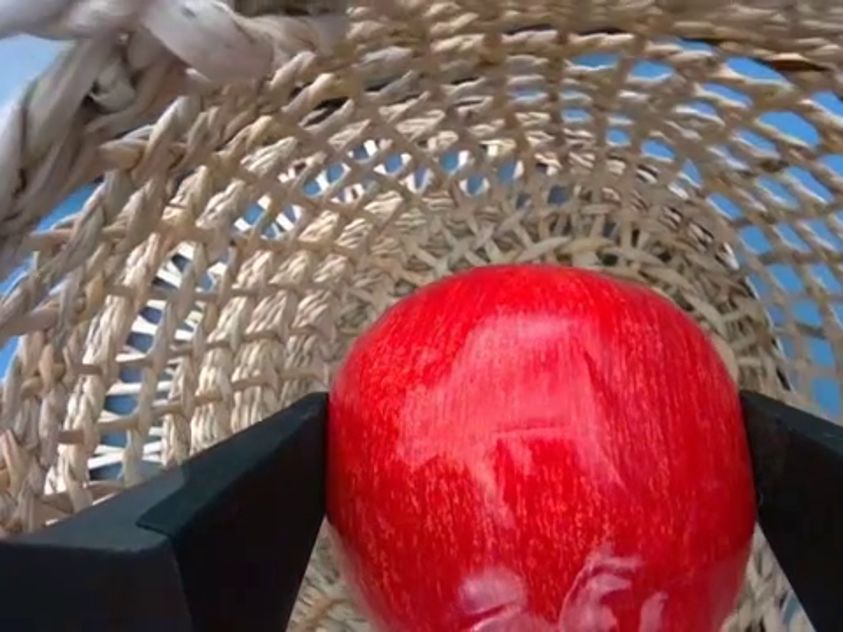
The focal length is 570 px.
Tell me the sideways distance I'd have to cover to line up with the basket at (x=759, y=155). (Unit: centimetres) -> Right: 10.4 cm
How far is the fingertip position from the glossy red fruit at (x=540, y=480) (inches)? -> 1.2 in
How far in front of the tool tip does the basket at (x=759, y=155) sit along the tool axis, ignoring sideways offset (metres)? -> 0.143 m
